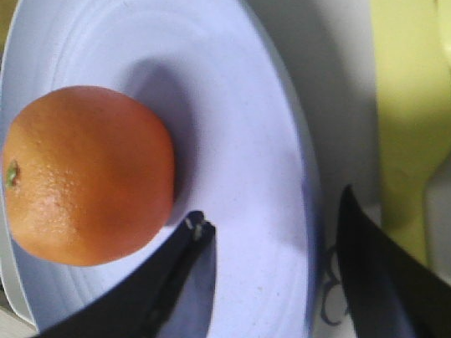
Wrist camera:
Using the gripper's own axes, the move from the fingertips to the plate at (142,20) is 5.9 cm left, 5.0 cm up and 9.4 cm forward.
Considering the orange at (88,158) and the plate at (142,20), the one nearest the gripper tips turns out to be the orange.
